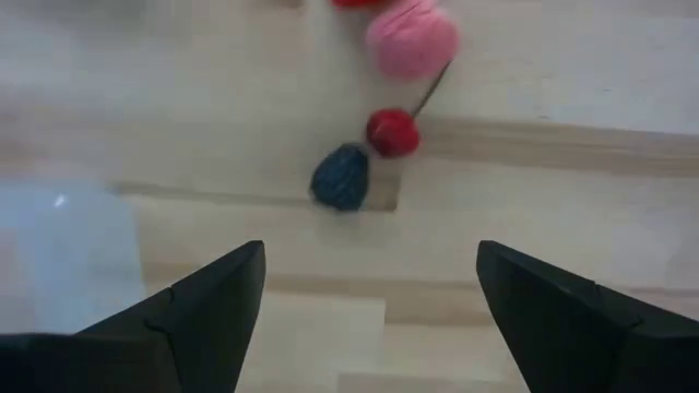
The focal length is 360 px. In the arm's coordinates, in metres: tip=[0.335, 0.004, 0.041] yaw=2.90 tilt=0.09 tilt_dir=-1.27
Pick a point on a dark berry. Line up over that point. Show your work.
Dark berry: pixel (341, 176)
Going straight down, the gripper lands at: (379, 207)
Gap right in the picture ≈ -0.016 m
Gap up in the picture ≈ 0.017 m
Picture right, in the arm's axes = (cos(yaw), sin(yaw)) = (cos(2.90), sin(2.90)) = (-0.971, 0.239)
Picture up, in the arm's axes = (-sin(yaw), cos(yaw)) = (-0.239, -0.971)
Move = gap right · picture right + gap up · picture up = -0.016 · (-0.971, 0.239) + 0.017 · (-0.239, -0.971) = (0.011, -0.020) m
Goal = tip + move = (0.335, 0.004) + (0.011, -0.020) = (0.346, -0.016) m
Distance to move = √(0.011² + (-0.020)²) = 0.023 m
Lined up before moving (within 0.02 m)? 0.023 ≥ 0.02, so no
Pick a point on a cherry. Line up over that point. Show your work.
Cherry: pixel (393, 131)
Going straight down, the gripper lands at: (379, 207)
Gap right in the picture ≈ 0.004 m
Gap up in the picture ≈ 0.034 m
Picture right, in the arm's axes = (cos(yaw), sin(yaw)) = (cos(2.90), sin(2.90)) = (-0.971, 0.239)
Picture up, in the arm's axes = (-sin(yaw), cos(yaw)) = (-0.239, -0.971)
Move = gap right · picture right + gap up · picture up = 0.004 · (-0.971, 0.239) + 0.034 · (-0.239, -0.971) = (-0.012, -0.032) m
Goal = tip + move = (0.335, 0.004) + (-0.012, -0.032) = (0.323, -0.028) m
Distance to move = √((-0.012)² + (-0.032)²) = 0.034 m
Lined up before moving (within 0.02 m)? 0.034 ≥ 0.02, so no
